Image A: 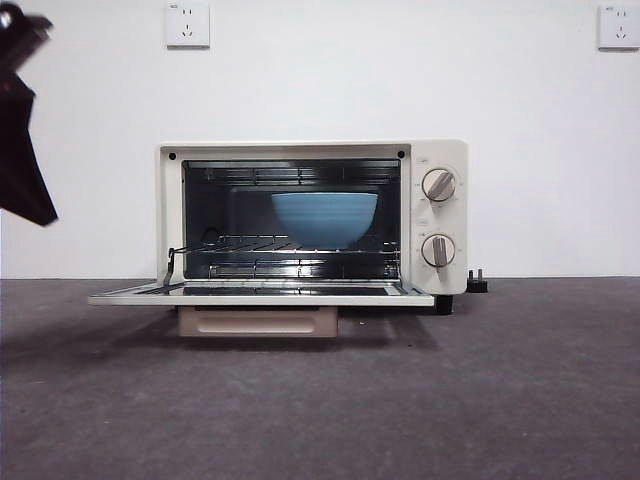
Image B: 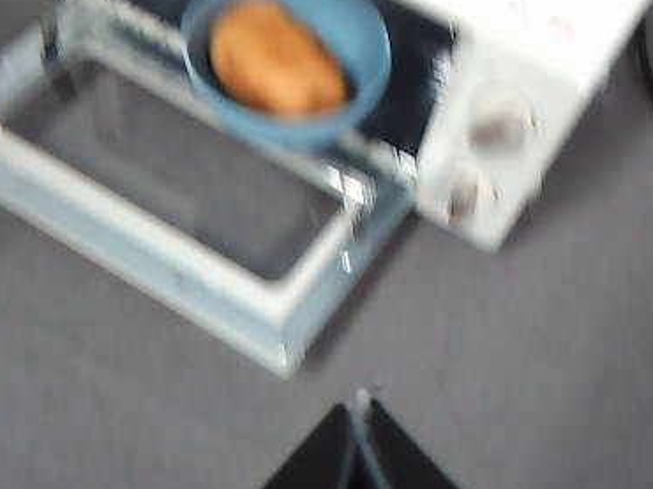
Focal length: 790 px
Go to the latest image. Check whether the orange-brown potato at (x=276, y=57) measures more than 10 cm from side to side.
No.
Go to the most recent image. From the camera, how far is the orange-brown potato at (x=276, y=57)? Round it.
45 cm.
